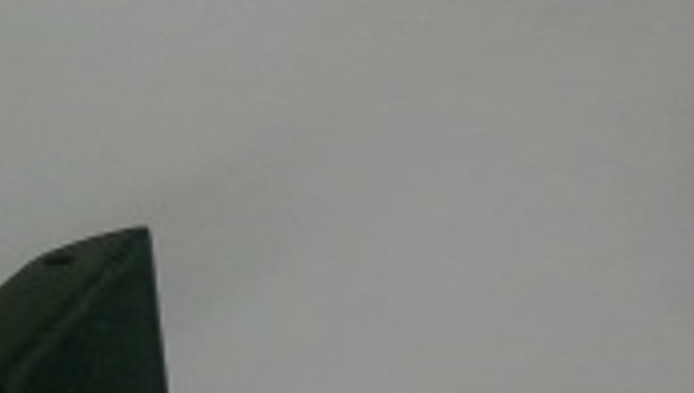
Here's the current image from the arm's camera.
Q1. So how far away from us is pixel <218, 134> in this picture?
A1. Close to 253 millimeters.

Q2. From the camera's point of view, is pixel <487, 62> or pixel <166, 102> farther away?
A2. It's pixel <487, 62>.

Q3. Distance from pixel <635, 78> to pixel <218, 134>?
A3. 170 millimeters

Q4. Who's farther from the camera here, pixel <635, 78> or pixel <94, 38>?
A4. Pixel <635, 78> is more distant.

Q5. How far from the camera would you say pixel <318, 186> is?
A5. It's roughly 256 millimeters from the lens.

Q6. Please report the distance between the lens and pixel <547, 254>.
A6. Approximately 271 millimeters.

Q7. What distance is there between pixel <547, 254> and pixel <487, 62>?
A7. Around 77 millimeters.

